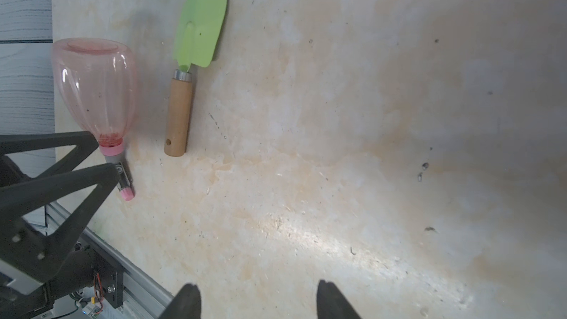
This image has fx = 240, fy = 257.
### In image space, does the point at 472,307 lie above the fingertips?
No.

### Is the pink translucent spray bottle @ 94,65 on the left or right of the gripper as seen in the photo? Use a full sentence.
To bring the tool in line with the pink translucent spray bottle @ 94,65, nudge it left.

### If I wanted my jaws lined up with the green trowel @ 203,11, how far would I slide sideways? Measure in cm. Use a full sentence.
To be in line with the green trowel @ 203,11, the fingertips should slide 5.8 cm to the left.

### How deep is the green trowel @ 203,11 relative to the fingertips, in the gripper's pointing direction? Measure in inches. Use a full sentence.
Along the gripper's pointing direction, the green trowel @ 203,11 lies ahead of the fingertips by 8.2 in.

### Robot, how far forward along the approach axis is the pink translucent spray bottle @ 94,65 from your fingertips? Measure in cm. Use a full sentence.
The remaining forward travel before the fingers are even with the pink translucent spray bottle @ 94,65 is 20.5 cm.

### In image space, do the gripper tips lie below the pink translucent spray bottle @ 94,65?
Yes.

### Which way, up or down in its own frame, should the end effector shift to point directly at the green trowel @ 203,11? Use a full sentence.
In the end effector's frame, pointing straight at the green trowel @ 203,11 requires the gripper to move up.

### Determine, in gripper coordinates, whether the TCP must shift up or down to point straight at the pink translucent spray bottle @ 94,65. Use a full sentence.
In the gripper frame, the vertical direction toward the pink translucent spray bottle @ 94,65 is up.

